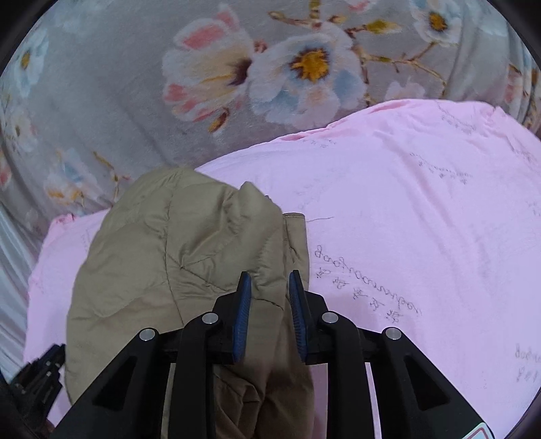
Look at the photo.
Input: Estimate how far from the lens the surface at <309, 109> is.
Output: Approx. 33.4 cm.
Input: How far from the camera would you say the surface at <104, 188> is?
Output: Approx. 38.5 cm.
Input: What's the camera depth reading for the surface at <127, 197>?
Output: Approx. 18.9 cm.
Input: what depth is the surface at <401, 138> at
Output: Approx. 27.1 cm.
